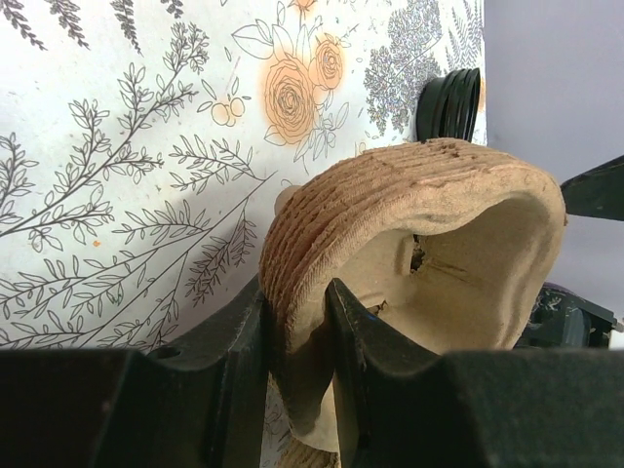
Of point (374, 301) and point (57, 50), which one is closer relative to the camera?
point (57, 50)

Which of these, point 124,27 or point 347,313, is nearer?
point 347,313

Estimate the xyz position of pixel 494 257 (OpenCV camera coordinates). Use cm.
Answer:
(7.1, 0.8, 14.3)

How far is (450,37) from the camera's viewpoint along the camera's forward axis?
1.192 feet

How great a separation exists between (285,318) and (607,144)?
1.877 feet

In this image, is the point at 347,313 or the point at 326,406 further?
the point at 326,406

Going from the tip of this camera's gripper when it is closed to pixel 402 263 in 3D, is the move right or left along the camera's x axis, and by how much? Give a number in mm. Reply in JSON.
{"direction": "right", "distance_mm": 44}

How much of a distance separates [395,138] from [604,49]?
336 millimetres

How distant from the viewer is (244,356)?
7.8 centimetres

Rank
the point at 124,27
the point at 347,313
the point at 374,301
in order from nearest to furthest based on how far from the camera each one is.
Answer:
the point at 347,313 → the point at 124,27 → the point at 374,301

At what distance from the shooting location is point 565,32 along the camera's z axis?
442 mm

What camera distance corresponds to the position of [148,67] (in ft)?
0.441

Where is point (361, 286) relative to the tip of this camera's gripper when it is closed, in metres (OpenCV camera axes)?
(0.025, 0.002, 0.012)

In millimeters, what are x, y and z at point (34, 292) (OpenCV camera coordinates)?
(-82, 17, 116)

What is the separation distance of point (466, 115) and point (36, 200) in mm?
300

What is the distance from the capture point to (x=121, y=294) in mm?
138

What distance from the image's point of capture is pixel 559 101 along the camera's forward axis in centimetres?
48.7

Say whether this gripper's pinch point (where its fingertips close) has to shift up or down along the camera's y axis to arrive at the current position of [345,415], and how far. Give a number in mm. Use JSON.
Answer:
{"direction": "down", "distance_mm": 23}

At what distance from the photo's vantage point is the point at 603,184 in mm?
144

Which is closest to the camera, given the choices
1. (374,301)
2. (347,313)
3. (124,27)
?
(347,313)

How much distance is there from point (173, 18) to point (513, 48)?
19.10 inches

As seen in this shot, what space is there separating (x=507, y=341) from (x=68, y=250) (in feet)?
0.540

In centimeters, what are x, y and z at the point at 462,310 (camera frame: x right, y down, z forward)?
(6.7, 3.1, 16.1)

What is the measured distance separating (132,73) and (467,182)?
11.4 centimetres

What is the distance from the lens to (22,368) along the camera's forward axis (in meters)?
0.032

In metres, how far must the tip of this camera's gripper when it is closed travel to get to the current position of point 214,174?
0.060

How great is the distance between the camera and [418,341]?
0.167m
